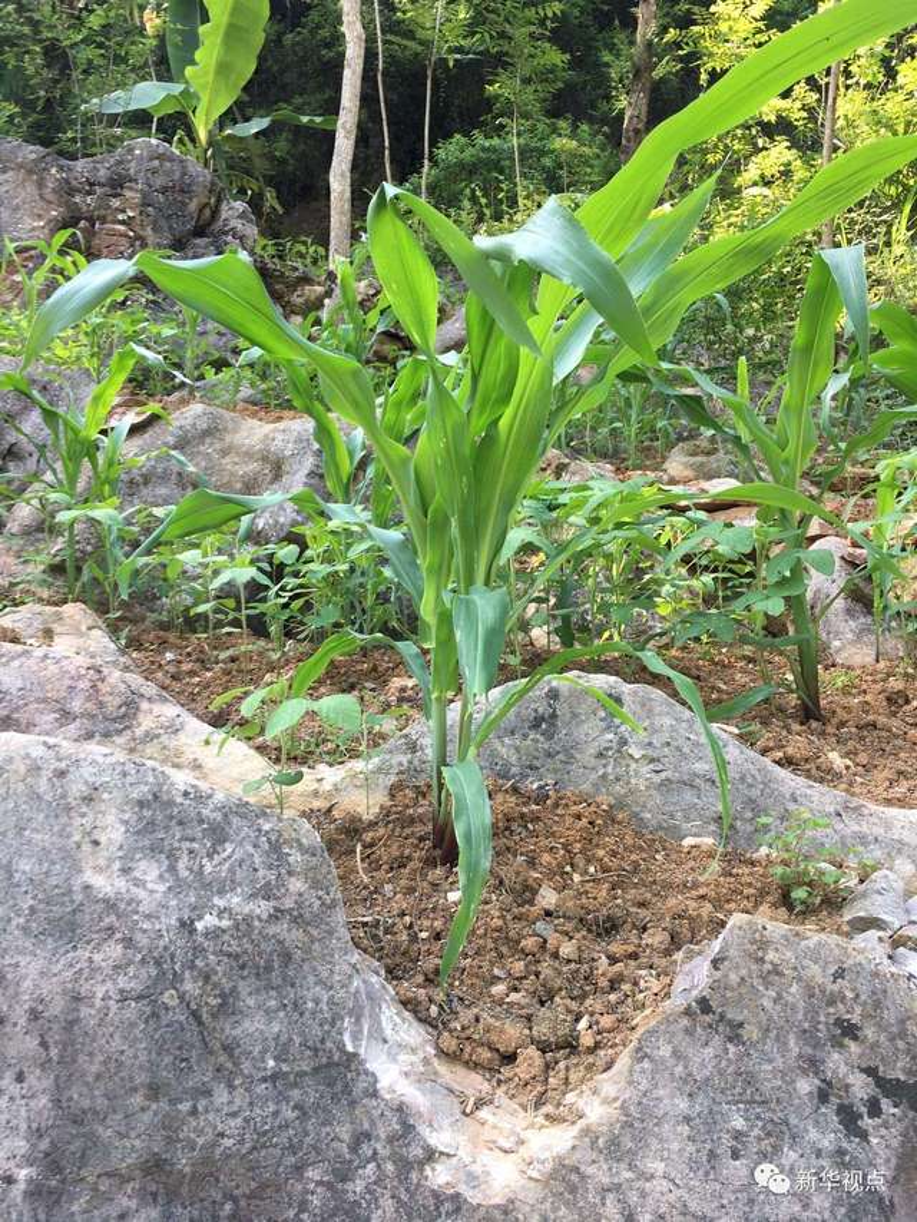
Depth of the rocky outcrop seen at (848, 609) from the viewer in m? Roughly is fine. Roughly 2.6 metres from the viewpoint.
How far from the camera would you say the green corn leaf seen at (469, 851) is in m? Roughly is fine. About 1.3 metres.
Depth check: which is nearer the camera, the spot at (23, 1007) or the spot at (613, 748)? The closer one is the spot at (23, 1007).
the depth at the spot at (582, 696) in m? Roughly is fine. It's about 1.7 metres away.
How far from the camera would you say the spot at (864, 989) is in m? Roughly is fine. 1.3 metres or so.
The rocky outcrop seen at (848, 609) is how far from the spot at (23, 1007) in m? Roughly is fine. I get 1.8 metres.
